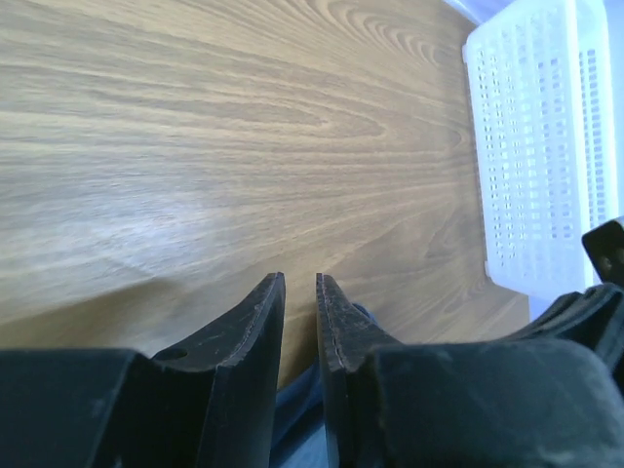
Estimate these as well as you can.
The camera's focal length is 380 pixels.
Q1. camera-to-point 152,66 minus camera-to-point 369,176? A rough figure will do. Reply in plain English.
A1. -11cm, approximately.

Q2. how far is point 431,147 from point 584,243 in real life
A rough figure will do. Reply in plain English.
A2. ~15cm

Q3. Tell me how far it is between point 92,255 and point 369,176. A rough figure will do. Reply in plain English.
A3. Straight line: 19cm.

